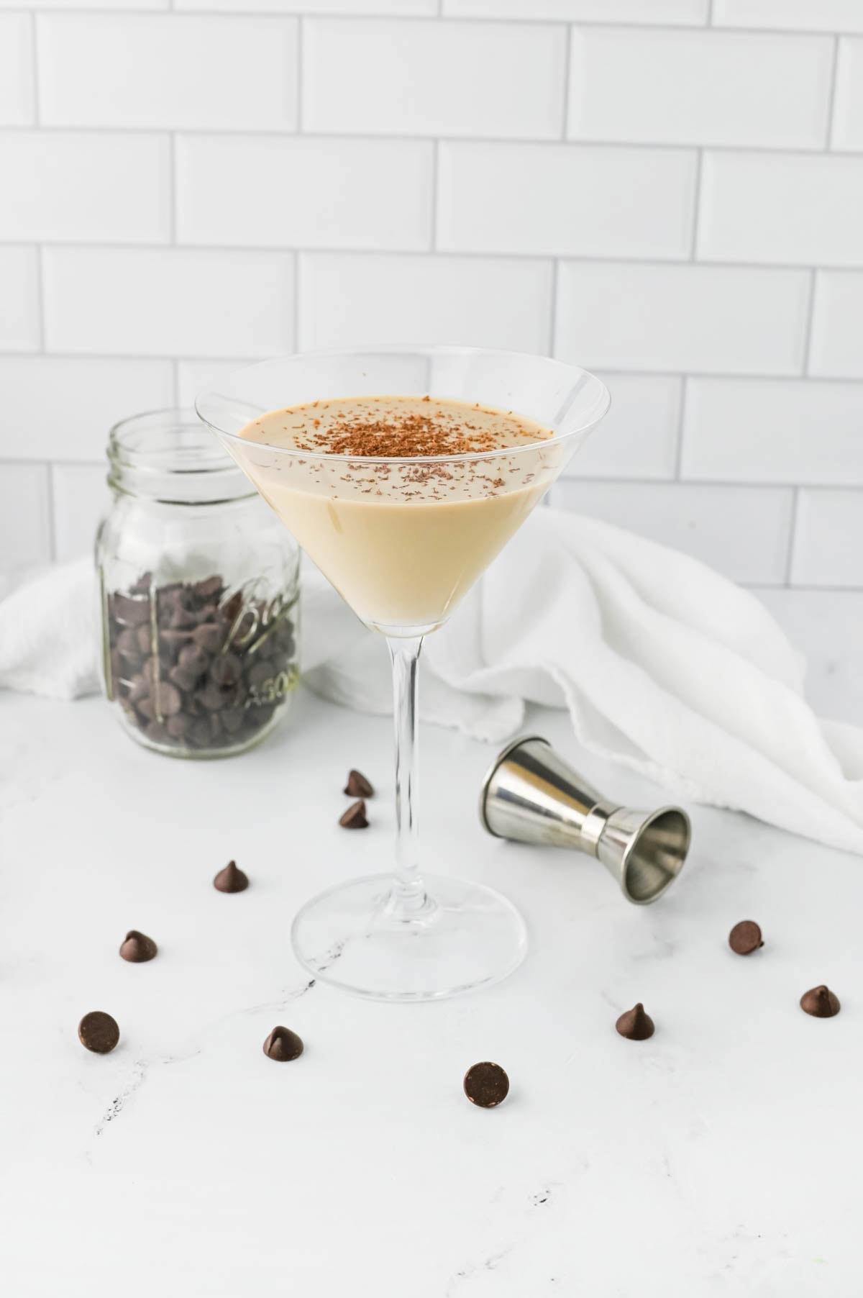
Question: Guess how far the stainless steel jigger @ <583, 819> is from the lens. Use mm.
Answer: 663 mm

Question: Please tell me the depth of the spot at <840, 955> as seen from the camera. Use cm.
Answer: 63.6 cm

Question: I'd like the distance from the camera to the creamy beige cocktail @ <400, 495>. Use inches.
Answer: 22.6 in

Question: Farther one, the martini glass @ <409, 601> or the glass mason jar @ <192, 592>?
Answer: the glass mason jar

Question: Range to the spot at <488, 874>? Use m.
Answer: 0.676 m

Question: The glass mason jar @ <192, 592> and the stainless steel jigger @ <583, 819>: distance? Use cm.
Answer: 15.2 cm

